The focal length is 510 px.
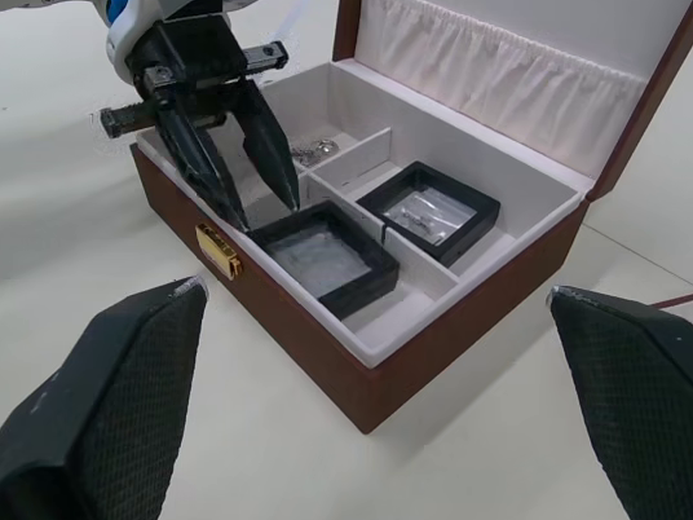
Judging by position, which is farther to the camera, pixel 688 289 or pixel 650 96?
pixel 688 289

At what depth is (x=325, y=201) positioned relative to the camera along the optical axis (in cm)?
32.3

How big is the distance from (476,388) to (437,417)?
27mm

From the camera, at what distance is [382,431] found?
24.0 centimetres

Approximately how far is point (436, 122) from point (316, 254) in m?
0.126

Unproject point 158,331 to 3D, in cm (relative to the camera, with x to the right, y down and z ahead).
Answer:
(-2.9, 1.1, 7.7)

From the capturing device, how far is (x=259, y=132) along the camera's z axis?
0.941 feet

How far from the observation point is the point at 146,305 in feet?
0.258

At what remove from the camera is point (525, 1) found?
11.74 inches

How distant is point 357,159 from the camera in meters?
0.358

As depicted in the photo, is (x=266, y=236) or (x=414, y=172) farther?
(x=414, y=172)

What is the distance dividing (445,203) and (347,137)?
10.7 cm

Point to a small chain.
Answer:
(312, 149)

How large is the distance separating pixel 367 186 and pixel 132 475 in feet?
0.991

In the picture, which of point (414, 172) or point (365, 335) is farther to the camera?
point (414, 172)

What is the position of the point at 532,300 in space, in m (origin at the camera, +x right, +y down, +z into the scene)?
(0.109, 0.024, 0.298)

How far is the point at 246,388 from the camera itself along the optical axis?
253mm

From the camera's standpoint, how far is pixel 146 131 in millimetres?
299
